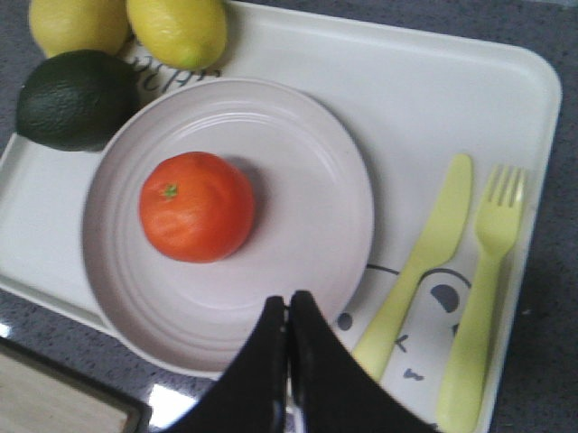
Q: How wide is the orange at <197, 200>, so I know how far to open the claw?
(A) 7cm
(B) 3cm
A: A
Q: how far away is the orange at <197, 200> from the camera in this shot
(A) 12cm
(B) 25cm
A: B
